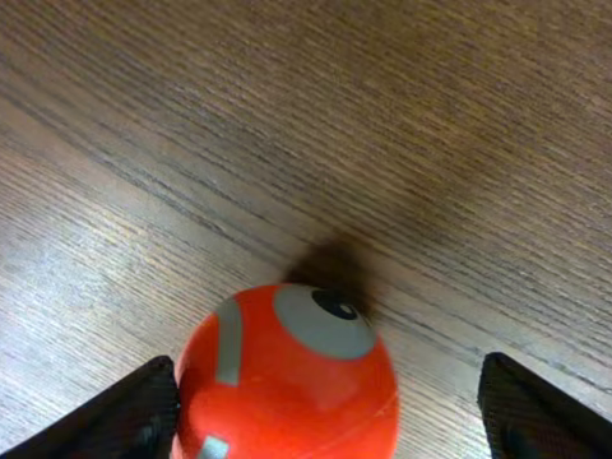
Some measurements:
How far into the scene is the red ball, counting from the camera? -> 8.5 cm
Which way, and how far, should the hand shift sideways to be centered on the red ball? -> 0.9 cm to the left
